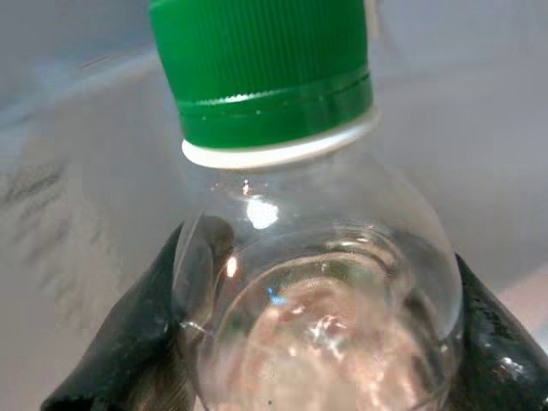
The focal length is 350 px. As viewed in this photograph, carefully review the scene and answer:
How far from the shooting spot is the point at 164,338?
61 mm

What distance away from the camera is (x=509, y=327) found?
0.204 feet

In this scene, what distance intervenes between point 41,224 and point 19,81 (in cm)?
6.3

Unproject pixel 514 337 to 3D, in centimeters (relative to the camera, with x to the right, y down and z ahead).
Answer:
(4.2, 2.4, 6.0)

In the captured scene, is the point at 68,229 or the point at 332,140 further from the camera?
the point at 68,229

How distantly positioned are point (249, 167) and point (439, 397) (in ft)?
0.187

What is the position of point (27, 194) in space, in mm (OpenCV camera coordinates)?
(-108, -3, 152)

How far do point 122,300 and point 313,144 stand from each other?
0.046m

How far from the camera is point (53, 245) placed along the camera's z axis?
0.162 metres

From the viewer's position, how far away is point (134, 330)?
6.0cm

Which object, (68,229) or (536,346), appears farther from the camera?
(68,229)

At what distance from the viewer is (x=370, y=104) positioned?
6.0 centimetres

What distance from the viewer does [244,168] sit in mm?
62

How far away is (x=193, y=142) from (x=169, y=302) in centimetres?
3.0

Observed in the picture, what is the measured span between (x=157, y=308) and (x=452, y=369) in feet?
0.187

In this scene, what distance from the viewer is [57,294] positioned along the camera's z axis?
0.163 metres

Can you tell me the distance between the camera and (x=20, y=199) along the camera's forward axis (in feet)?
0.492

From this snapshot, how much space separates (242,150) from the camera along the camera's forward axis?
5.9 centimetres

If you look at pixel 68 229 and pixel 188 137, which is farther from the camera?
pixel 68 229

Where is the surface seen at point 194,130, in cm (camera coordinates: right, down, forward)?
(-1.4, -1.2, 6.0)
